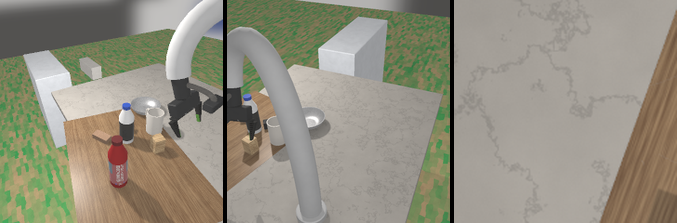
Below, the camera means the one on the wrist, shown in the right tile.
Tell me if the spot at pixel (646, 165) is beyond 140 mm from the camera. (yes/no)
Yes
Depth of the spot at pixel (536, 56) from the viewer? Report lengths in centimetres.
24.9 cm
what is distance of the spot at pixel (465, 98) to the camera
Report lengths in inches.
10.3 in
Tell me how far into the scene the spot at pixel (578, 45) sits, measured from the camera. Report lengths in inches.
9.5 in
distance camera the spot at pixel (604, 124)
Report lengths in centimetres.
24.1 cm
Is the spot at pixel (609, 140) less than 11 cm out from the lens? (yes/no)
No
